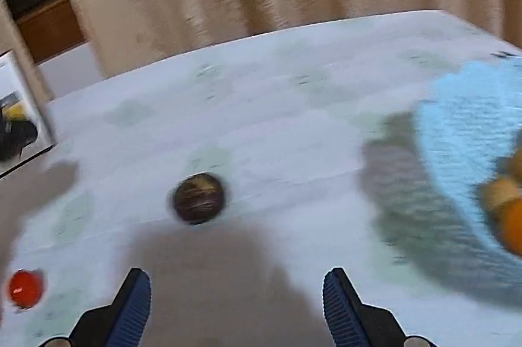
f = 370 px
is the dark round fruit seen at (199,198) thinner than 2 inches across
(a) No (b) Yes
(b)
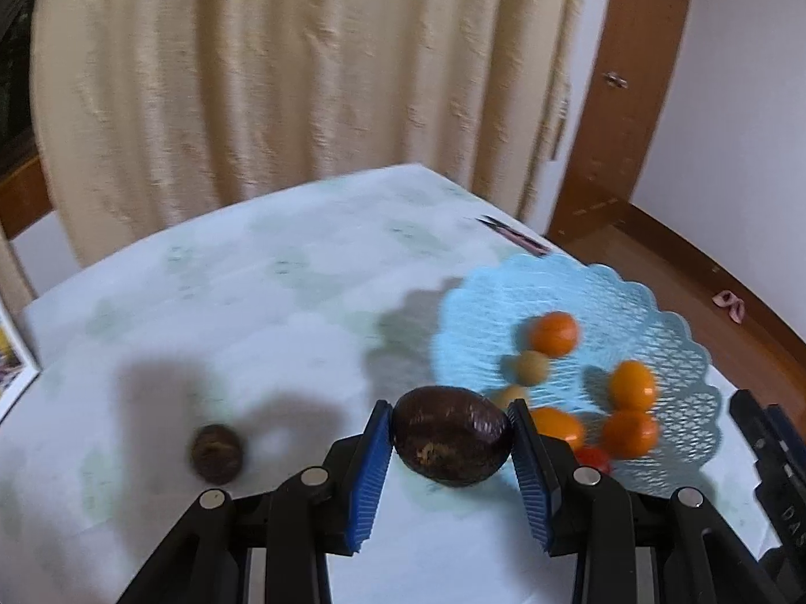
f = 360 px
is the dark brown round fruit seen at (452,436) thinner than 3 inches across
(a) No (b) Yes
(b)
